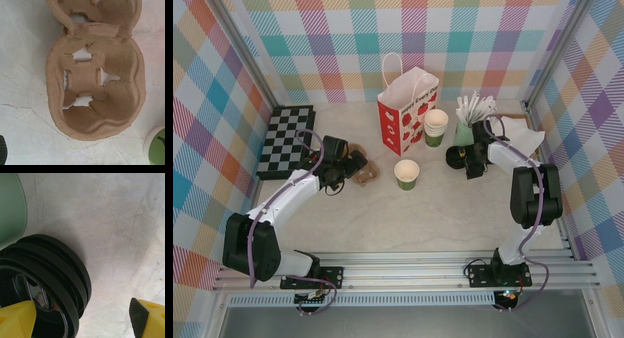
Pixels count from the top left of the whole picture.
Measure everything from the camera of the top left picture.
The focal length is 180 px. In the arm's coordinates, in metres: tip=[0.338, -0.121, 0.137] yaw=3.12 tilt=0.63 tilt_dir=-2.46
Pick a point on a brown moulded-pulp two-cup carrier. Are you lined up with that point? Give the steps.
Brown moulded-pulp two-cup carrier: at (92, 85)
Where the gripper would land if lowered vertically: (54, 114)
Error right in the image: about 0.061 m
Error up in the image: about 0.016 m
Image right, in the arm's axes = (cos(yaw), sin(yaw)) = (cos(3.12), sin(3.12)) = (-1.000, 0.022)
Image up, in the arm's axes = (-sin(yaw), cos(yaw)) = (-0.022, -1.000)
Move = error right * image right + error up * image up = 0.061 * (-1.000, 0.022) + 0.016 * (-0.022, -1.000) = (-0.061, -0.015) m
Target = tip + move = (0.338, -0.121) + (-0.061, -0.015) = (0.277, -0.136) m
Length of the move = sqrt((-0.061)^2 + (-0.015)^2) = 0.063 m
Lined up (within 0.02 m)? 0.063 >= 0.02, so no
